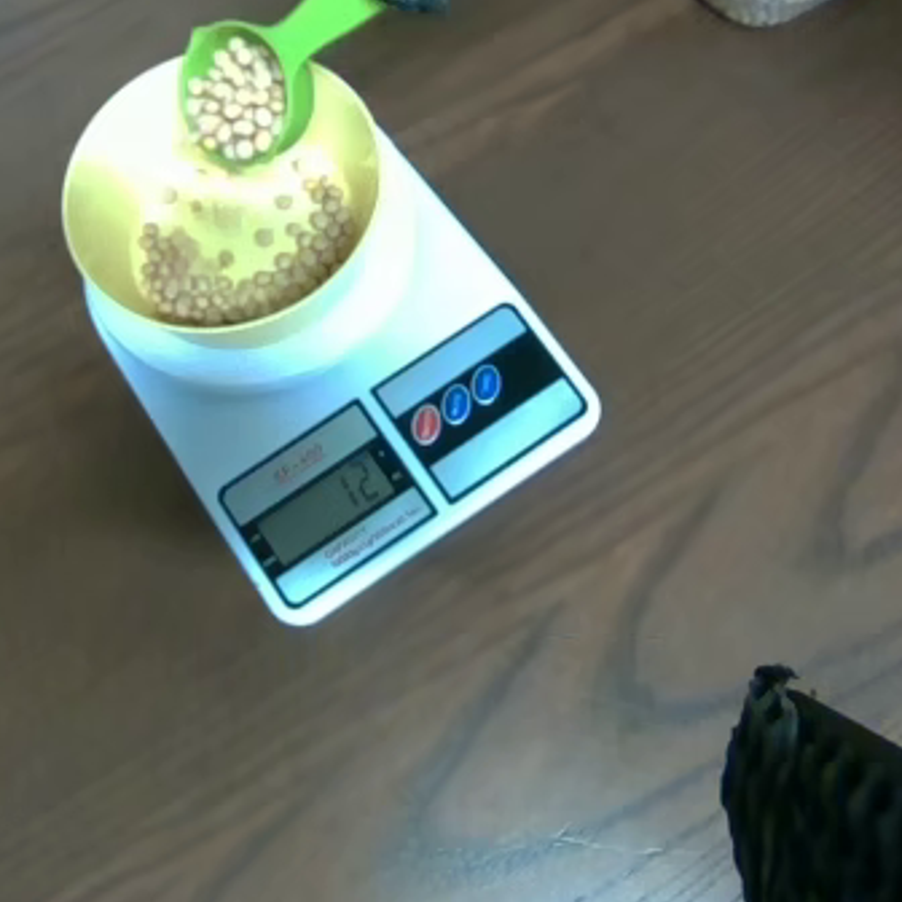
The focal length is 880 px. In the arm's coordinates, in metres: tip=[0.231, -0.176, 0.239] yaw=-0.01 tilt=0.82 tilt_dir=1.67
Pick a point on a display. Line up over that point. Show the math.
Display: pixel (350, 492)
Where the gripper would land: (403, 752)
Gap right in the picture ≈ -0.017 m
Gap up in the picture ≈ 0.095 m
Picture right, in the arm's axes = (cos(yaw), sin(yaw)) = (cos(-0.01), sin(-0.01)) = (1.000, -0.010)
Picture up, in the arm's axes = (-sin(yaw), cos(yaw)) = (0.010, 1.000)
Move = gap right * picture right + gap up * picture up = -0.017 * (1.000, -0.010) + 0.095 * (0.010, 1.000) = (-0.016, 0.095) m
Goal = tip + move = (0.231, -0.176) + (-0.016, 0.095) = (0.215, -0.081) m
Distance to move = sqrt((-0.016)^2 + 0.095^2) = 0.096 m
Lined up before moving (within 0.02 m)? 0.096 >= 0.02, so no
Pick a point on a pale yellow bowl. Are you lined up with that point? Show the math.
Pale yellow bowl: pixel (135, 159)
Where the gripper would land: (403, 752)
Gap right in the picture ≈ -0.098 m
Gap up in the picture ≈ 0.221 m
Picture right, in the arm's axes = (cos(yaw), sin(yaw)) = (cos(-0.01), sin(-0.01)) = (1.000, -0.010)
Picture up, in the arm's axes = (-sin(yaw), cos(yaw)) = (0.010, 1.000)
Move = gap right * picture right + gap up * picture up = -0.098 * (1.000, -0.010) + 0.221 * (0.010, 1.000) = (-0.096, 0.222) m
Goal = tip + move = (0.231, -0.176) + (-0.096, 0.222) = (0.135, 0.046) m
Distance to move = sqrt((-0.096)^2 + 0.222^2) = 0.242 m
Lined up (within 0.02 m)? 0.242 >= 0.02, so no
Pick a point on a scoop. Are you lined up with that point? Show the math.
Scoop: pixel (336, 9)
Where the gripper would land: (403, 752)
Gap right in the picture ≈ -0.009 m
Gap up in the picture ≈ 0.210 m
Picture right, in the arm's axes = (cos(yaw), sin(yaw)) = (cos(-0.01), sin(-0.01)) = (1.000, -0.010)
Picture up, in the arm's axes = (-sin(yaw), cos(yaw)) = (0.010, 1.000)
Move = gap right * picture right + gap up * picture up = -0.009 * (1.000, -0.010) + 0.210 * (0.010, 1.000) = (-0.007, 0.210) m
Goal = tip + move = (0.231, -0.176) + (-0.007, 0.210) = (0.224, 0.034) m
Distance to move = sqrt((-0.007)^2 + 0.210^2) = 0.210 m
Lined up (within 0.02 m)? 0.210 >= 0.02, so no
